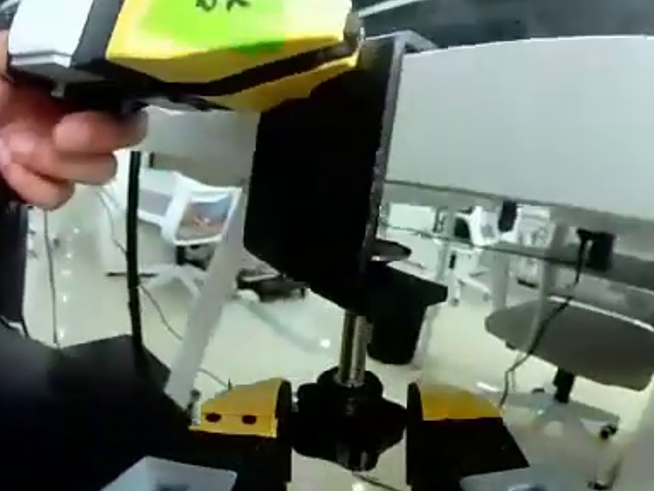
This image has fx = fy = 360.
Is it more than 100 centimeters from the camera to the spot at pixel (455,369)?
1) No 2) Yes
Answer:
2) Yes
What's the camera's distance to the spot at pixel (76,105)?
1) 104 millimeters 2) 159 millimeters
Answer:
1) 104 millimeters
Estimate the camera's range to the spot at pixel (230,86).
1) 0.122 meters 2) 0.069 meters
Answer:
2) 0.069 meters
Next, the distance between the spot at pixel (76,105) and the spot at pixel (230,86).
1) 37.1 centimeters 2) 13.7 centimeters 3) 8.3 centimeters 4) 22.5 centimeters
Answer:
3) 8.3 centimeters
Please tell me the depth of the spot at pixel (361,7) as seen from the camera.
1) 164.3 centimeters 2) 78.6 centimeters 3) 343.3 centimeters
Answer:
3) 343.3 centimeters
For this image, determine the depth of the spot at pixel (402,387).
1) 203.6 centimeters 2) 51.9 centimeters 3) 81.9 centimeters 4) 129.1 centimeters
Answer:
4) 129.1 centimeters
